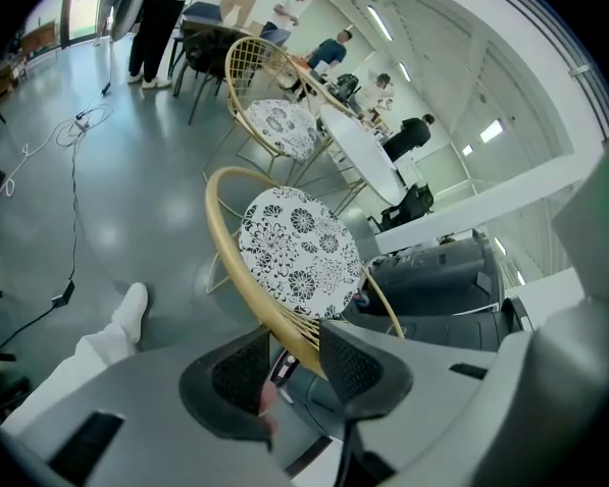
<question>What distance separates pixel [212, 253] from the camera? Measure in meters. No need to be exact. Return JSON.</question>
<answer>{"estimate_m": 0.72}</answer>
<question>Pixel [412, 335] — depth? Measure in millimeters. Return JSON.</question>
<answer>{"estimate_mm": 512}</answer>
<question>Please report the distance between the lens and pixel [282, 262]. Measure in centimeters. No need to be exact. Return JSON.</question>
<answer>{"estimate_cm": 37}</answer>
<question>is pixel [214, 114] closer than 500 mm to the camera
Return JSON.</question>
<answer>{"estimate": false}</answer>
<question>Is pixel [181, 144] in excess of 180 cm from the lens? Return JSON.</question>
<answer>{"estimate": false}</answer>
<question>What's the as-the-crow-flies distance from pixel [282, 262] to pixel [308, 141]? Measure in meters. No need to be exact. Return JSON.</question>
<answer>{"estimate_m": 0.68}</answer>
